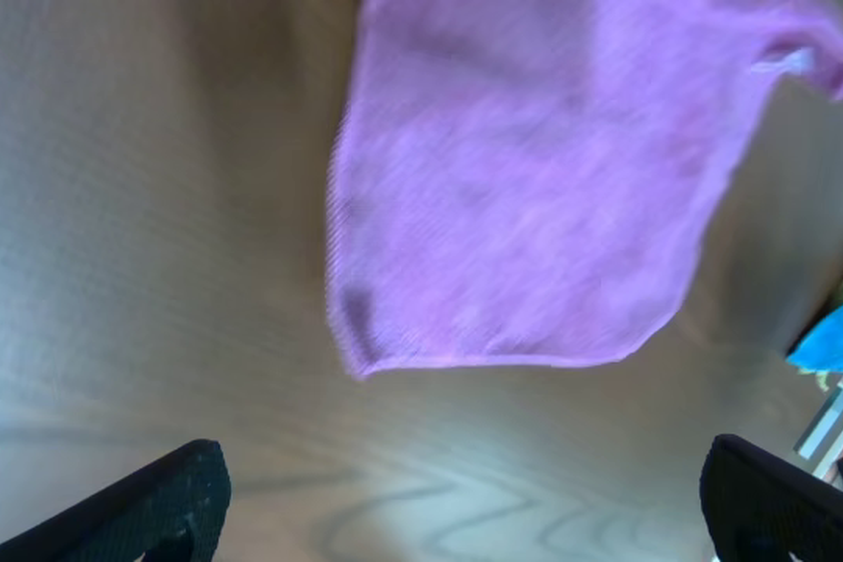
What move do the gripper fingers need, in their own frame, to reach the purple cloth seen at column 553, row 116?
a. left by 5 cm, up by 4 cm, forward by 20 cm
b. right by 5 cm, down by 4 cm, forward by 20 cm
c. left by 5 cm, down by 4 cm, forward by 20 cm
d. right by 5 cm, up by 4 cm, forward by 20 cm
d
